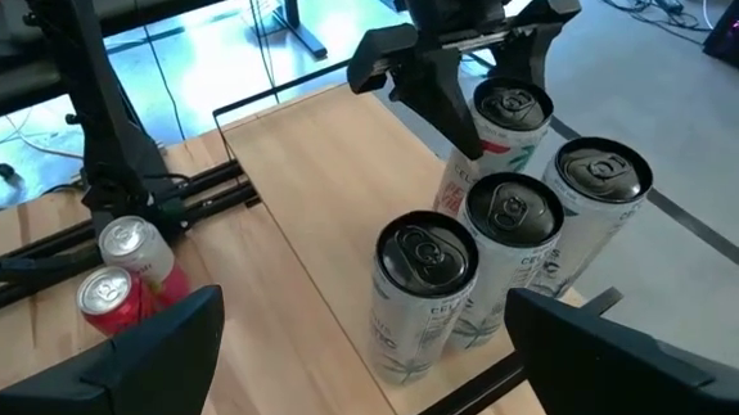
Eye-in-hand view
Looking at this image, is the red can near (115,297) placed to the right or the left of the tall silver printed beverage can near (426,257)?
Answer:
left
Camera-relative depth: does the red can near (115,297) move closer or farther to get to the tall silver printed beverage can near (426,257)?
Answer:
closer
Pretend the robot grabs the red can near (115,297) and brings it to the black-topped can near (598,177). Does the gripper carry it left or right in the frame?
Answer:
right
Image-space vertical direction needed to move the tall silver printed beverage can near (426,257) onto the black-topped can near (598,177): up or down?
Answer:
up
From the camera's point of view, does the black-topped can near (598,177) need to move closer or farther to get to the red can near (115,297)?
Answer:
farther
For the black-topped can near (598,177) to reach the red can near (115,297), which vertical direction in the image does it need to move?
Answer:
down
